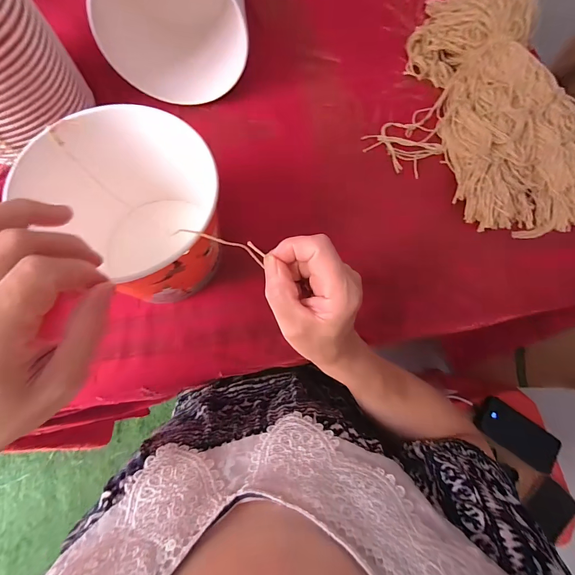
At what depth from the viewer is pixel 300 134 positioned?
1.471ft

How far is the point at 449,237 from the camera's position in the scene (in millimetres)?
406

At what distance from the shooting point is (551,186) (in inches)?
15.86

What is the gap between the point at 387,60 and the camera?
0.482 m

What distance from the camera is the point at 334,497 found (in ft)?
0.743

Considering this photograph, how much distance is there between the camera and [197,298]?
0.383 metres

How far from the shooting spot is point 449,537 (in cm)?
20.1

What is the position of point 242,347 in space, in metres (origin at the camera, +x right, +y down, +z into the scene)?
(-0.051, 0.068, 0.372)

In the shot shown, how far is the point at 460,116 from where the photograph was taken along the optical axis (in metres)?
0.425

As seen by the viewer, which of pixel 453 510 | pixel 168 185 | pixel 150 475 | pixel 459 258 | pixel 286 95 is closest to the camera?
pixel 453 510

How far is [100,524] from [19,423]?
111 mm

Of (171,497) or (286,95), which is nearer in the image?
(171,497)

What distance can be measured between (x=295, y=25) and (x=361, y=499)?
61.5 centimetres

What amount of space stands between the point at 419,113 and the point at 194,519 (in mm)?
535

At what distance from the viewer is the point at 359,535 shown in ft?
0.668

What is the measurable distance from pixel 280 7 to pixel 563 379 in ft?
3.037

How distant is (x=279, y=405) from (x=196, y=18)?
1.730ft

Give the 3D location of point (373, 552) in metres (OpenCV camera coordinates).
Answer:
(0.052, 0.160, 0.196)

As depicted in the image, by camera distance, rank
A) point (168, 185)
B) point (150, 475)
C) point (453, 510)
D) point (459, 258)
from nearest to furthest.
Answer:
point (453, 510), point (150, 475), point (168, 185), point (459, 258)

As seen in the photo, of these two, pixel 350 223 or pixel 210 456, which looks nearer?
pixel 210 456

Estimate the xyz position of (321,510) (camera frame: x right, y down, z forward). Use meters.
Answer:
(0.023, 0.148, 0.216)

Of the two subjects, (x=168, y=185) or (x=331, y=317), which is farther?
(x=168, y=185)

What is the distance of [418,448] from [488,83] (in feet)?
1.505
